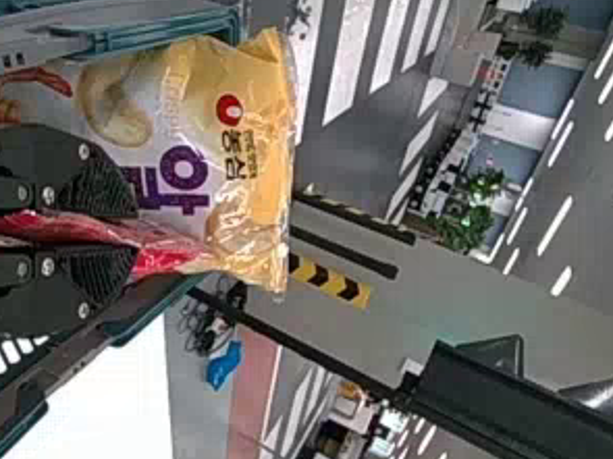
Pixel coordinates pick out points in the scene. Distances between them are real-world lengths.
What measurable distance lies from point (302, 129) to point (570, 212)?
256.92 inches

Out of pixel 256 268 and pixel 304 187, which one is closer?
pixel 256 268

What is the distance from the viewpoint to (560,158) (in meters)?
10.384

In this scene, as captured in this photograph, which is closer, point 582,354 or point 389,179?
point 582,354

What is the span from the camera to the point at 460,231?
382.29 inches

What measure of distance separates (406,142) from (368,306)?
4331 millimetres

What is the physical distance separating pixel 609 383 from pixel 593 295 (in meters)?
3.951

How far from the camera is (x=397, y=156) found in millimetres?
6363

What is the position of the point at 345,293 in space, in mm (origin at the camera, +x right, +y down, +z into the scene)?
(218, 364, 2568)

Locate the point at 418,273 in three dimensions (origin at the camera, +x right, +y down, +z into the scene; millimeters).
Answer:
(675, 265, 2786)

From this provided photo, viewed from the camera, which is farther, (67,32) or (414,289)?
(414,289)

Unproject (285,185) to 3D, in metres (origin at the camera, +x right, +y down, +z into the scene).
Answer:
(-0.014, -0.028, 0.287)

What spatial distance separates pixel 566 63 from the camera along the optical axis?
12294mm

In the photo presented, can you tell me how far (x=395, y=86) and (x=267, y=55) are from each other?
4720 millimetres

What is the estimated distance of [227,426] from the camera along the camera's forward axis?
13.100ft

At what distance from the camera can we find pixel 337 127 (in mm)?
3478

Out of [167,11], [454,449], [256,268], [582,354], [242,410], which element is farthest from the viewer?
[454,449]

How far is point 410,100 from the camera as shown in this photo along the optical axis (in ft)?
18.354

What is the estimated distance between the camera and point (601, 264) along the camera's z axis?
527.4cm

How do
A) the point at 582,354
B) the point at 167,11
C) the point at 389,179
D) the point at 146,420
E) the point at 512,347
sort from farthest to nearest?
the point at 389,179
the point at 582,354
the point at 512,347
the point at 146,420
the point at 167,11

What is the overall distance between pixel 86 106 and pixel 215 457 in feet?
14.499

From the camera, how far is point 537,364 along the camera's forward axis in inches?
91.70

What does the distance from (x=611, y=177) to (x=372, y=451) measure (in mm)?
9869
